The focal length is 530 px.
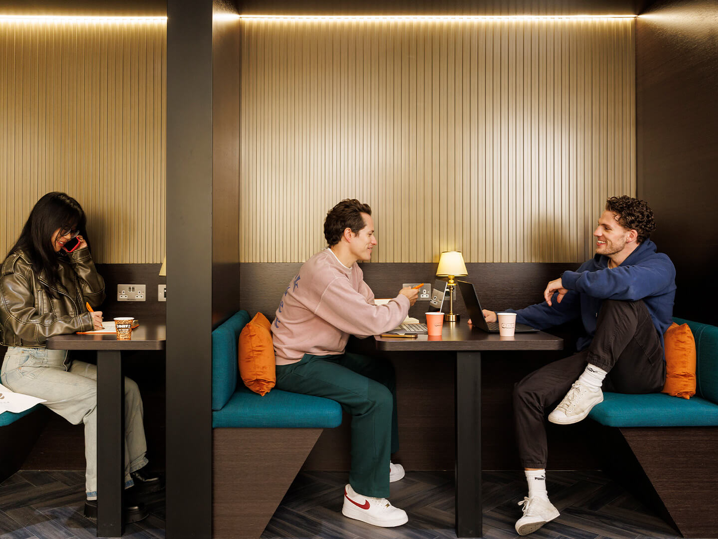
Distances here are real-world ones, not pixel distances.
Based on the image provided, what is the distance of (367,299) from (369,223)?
0.45m

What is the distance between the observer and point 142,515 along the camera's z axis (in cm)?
260

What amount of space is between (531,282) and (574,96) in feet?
4.05

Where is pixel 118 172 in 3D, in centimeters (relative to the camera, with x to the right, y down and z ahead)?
(-155, -62, 337)

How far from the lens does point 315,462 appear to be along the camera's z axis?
10.8 ft

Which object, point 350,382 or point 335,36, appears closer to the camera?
point 350,382

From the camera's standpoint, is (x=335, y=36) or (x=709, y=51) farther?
(x=335, y=36)

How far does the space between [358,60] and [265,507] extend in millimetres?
2680

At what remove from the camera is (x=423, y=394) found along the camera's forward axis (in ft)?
11.0

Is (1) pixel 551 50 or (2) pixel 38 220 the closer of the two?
(2) pixel 38 220

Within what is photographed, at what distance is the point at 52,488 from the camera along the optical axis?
9.73ft

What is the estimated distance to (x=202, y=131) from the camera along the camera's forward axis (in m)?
2.41

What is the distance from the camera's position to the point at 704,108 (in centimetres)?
275

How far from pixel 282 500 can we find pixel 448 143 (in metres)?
2.34

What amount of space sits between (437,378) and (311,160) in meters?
1.62

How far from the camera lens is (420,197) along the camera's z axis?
340cm

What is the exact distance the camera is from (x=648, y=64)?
3272 mm

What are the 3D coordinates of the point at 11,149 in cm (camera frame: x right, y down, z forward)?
(-223, -77, 335)

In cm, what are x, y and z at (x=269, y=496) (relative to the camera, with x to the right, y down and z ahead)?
(-41, 104, 242)

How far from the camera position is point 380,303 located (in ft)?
9.26

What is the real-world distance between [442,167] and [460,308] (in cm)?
92
